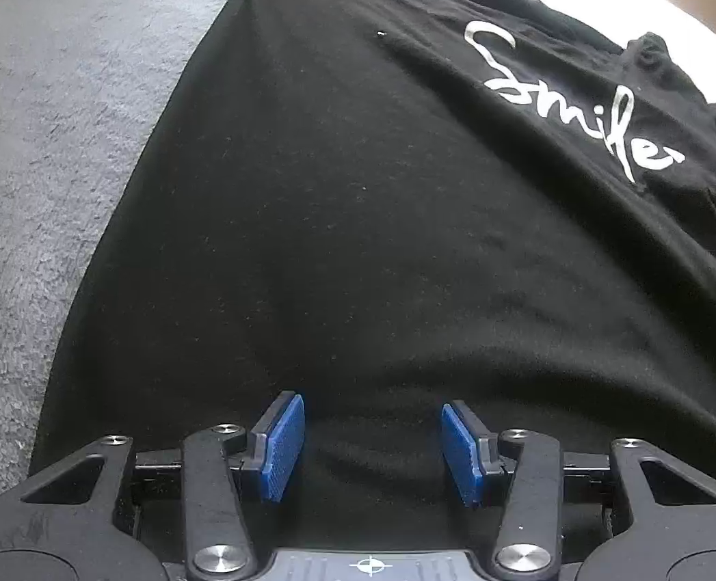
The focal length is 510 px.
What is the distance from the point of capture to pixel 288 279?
0.557 ft

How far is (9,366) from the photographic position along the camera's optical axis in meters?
0.127

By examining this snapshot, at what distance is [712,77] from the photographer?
52.8cm

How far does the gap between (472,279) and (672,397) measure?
100 mm

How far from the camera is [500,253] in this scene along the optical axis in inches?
7.89

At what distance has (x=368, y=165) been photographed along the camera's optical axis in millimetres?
207

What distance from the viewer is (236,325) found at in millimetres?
156

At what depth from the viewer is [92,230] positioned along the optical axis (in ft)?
0.528

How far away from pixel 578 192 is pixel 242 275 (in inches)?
6.51

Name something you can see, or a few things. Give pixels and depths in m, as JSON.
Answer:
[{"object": "black cotton T-shirt", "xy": [370, 223], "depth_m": 0.191}]

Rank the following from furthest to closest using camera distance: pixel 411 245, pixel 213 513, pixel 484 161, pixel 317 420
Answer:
pixel 484 161 > pixel 411 245 > pixel 317 420 > pixel 213 513

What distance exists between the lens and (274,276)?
0.554 feet

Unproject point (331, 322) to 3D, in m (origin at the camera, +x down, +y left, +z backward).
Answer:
(0.011, 0.009, -0.165)

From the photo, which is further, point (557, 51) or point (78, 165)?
point (557, 51)

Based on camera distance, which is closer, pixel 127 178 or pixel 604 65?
pixel 127 178

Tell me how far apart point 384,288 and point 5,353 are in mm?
131

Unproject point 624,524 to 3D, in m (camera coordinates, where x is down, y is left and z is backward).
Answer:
(0.039, -0.043, -0.068)

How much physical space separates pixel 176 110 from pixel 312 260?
0.095m
